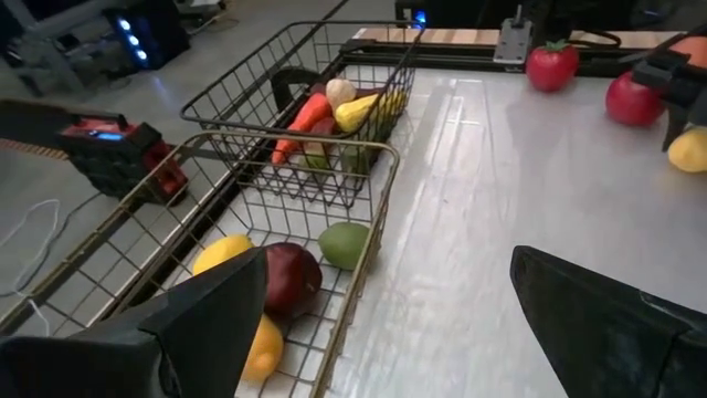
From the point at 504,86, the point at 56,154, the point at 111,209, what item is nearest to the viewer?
the point at 504,86

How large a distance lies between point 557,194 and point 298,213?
0.995 feet

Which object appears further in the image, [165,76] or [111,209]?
[165,76]

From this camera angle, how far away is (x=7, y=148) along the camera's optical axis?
256.7 centimetres

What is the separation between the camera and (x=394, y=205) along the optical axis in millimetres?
429

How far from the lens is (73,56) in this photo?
9.861 feet

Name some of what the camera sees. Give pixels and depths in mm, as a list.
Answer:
- tomato (551, 64): 522 mm

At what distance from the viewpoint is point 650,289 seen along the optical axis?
315 millimetres

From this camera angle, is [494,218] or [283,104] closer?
[494,218]

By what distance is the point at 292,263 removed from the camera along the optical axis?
308 mm

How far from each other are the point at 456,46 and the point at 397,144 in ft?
1.00

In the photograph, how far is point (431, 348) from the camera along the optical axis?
11.97 inches

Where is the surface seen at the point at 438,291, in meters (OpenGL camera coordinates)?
(0.077, -0.085, -0.342)

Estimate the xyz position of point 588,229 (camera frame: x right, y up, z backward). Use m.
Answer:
(0.240, -0.028, -0.368)

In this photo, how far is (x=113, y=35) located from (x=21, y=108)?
0.98 meters

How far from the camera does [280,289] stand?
0.986 ft

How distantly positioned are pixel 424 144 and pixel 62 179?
8.289 feet

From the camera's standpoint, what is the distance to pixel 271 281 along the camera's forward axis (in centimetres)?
30.2
